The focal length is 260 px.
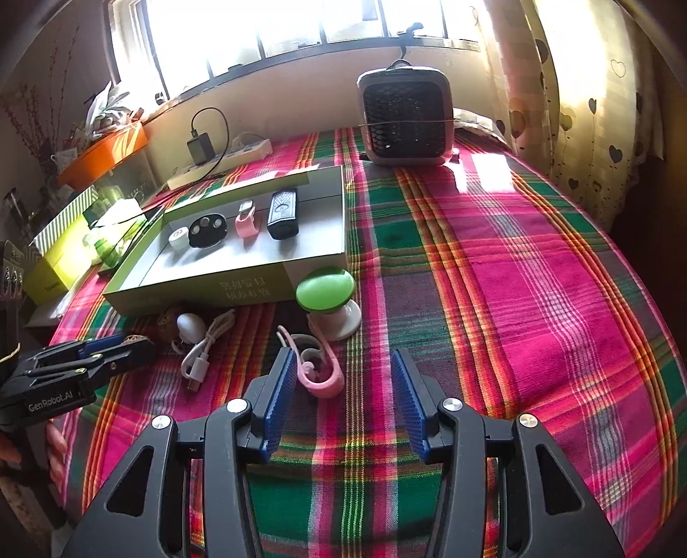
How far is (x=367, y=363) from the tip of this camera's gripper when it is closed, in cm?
1.9

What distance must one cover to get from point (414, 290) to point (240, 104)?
60.5 centimetres

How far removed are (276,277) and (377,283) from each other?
6.8cm

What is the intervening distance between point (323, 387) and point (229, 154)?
0.53m

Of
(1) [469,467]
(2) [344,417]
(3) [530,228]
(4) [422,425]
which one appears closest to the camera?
(1) [469,467]

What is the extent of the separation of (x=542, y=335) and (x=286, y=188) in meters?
0.27

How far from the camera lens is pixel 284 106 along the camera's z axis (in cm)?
49.4

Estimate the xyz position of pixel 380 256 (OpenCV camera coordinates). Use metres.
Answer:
(0.029, -0.024, 0.198)

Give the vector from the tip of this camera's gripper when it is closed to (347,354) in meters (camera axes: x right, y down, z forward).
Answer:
(0.002, 0.001, 0.019)

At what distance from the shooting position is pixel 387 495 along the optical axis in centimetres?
9.1

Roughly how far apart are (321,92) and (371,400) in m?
0.61

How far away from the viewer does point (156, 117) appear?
0.46 meters

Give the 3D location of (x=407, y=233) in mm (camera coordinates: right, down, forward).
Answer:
(55, -46, 215)

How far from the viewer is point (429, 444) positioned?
65 mm

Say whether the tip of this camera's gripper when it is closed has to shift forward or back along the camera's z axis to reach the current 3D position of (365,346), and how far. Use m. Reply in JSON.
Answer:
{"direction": "forward", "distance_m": 0.021}

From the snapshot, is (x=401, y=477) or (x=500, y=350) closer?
(x=401, y=477)

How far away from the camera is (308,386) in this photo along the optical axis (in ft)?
0.42

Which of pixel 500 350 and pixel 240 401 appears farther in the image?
pixel 500 350

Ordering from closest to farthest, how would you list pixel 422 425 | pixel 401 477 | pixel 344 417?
pixel 422 425 → pixel 401 477 → pixel 344 417

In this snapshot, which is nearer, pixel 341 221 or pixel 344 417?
pixel 344 417

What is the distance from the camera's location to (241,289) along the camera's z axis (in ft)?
0.56

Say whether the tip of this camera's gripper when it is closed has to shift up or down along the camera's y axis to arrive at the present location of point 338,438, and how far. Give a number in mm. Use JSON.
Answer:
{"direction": "down", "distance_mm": 37}

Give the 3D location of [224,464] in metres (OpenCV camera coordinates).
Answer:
(-0.029, 0.044, 0.051)

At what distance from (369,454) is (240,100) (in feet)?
2.24

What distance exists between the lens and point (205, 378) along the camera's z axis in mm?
150

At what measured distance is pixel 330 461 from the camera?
0.10 m

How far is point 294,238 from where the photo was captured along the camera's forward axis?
0.23 m
